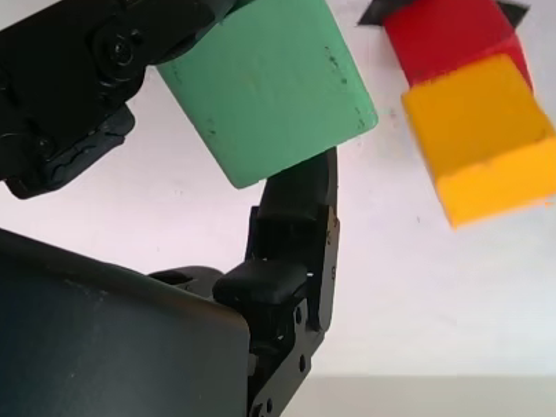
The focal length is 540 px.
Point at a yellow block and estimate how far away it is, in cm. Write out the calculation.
Location: (485, 132)
Opposite edges: (460, 69), (514, 206)
Apparent size = sqrt((514 - 460)**2 + (206 - 69)**2) = 147 px
Actual size ~ 6.2 cm
Distance = focal length * actual size / apparent size = 540 * 6.2 / 147 = 22.8 cm
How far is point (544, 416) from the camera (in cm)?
85.8
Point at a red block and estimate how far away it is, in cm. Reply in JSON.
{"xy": [454, 28], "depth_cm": 23.8}
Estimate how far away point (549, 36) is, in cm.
28.3
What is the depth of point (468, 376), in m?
0.81
